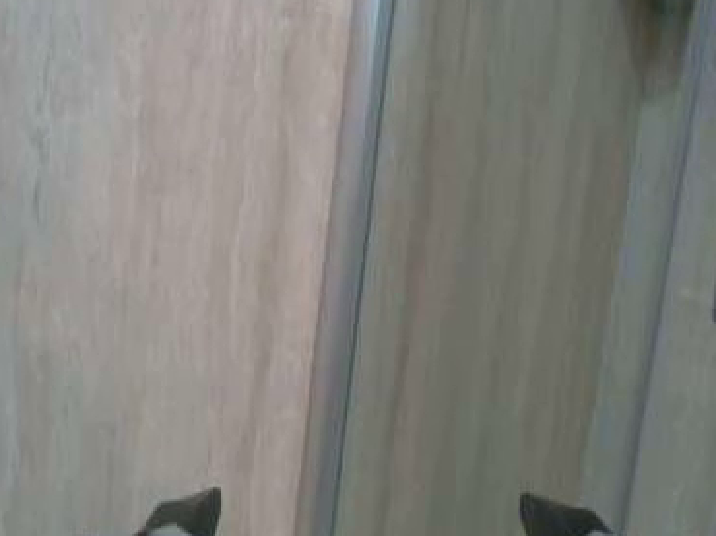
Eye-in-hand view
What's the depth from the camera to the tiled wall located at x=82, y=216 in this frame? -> I'd estimate 57.3 cm.
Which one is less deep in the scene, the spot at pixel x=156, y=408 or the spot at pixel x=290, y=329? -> The spot at pixel x=156, y=408 is in front.
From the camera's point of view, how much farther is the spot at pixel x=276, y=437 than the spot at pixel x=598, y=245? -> Roughly 17.7 cm.
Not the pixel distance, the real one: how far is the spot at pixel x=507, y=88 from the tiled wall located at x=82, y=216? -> Best guess: 42.6 cm.
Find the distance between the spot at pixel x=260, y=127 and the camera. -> It's about 68.8 cm away.
